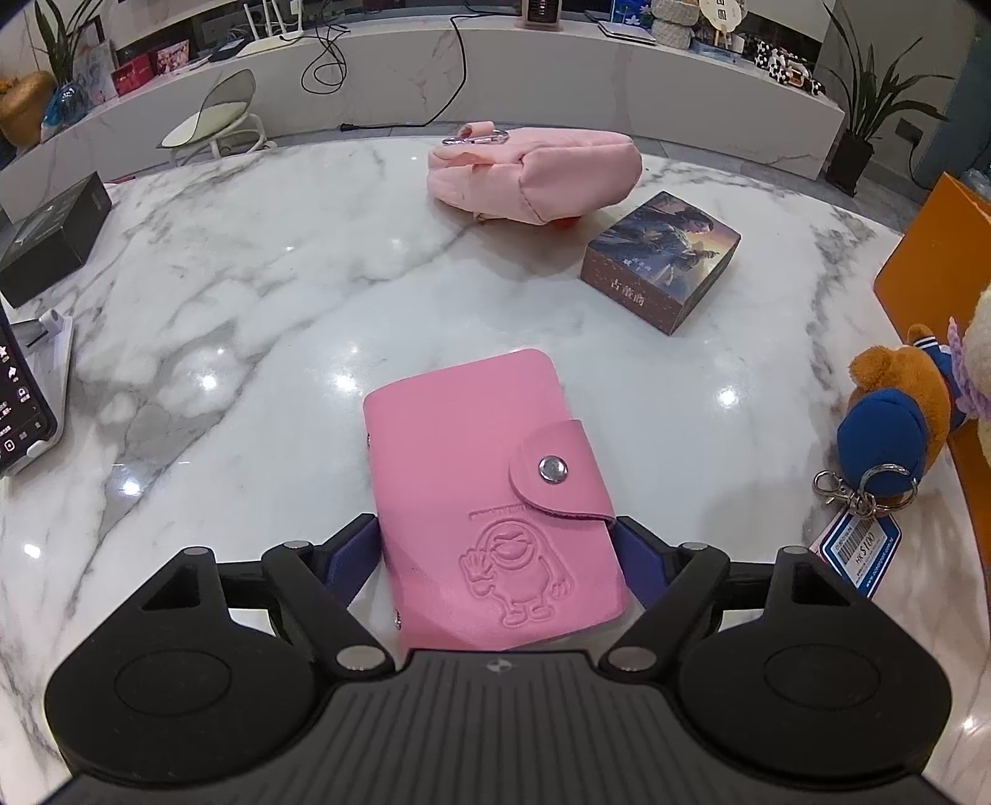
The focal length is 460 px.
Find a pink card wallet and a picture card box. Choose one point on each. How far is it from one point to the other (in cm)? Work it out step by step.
Pink card wallet: pixel (493, 504), depth ≈ 13.9 cm
Picture card box: pixel (655, 261), depth ≈ 21.0 cm
Gap in the image plane ≈ 12.9 cm
Depth gap = 21.0 − 13.9 = 7.1 cm
Distance = √(gap in the image plane² + depth gap²) = √(12.9² + 7.1²) = 14.7 cm
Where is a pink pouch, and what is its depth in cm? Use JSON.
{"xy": [521, 174], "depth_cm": 18.1}
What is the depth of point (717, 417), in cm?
19.4
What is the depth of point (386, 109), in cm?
110.4
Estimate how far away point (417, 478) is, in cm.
14.6
